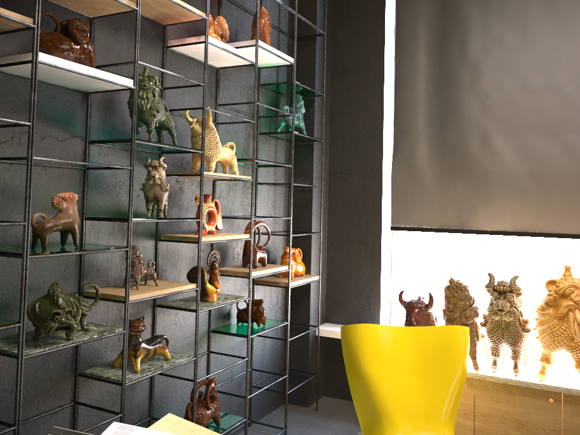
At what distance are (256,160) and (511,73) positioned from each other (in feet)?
6.26

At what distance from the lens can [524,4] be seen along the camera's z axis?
377 cm

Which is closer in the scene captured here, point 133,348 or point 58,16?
point 58,16

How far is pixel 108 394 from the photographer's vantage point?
8.67 feet

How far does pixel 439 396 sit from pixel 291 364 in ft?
5.41

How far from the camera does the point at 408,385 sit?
2.82 meters

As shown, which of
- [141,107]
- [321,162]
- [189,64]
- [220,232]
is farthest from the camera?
[321,162]

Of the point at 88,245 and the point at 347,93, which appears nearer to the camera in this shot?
the point at 88,245

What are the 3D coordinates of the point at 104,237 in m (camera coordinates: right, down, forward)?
(-0.85, 0.09, 2.56)

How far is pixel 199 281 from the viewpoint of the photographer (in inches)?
110

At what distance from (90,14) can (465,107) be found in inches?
103

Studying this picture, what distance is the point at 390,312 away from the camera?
4.49 m

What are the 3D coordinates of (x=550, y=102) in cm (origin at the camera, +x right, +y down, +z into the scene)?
(172, -76, 372)

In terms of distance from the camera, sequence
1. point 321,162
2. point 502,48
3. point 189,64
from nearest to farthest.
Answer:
point 189,64 < point 502,48 < point 321,162

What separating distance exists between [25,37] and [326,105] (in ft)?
8.47

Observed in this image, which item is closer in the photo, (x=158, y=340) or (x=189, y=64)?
(x=158, y=340)

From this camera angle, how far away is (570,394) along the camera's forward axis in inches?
124

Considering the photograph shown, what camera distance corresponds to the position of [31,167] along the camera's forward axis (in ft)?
6.17

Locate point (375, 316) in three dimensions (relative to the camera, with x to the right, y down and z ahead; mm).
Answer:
(633, 735, 4274)

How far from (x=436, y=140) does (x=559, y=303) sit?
1.46m

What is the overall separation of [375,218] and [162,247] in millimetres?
1871

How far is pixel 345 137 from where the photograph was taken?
4.36 metres

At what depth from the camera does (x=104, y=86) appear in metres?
2.28
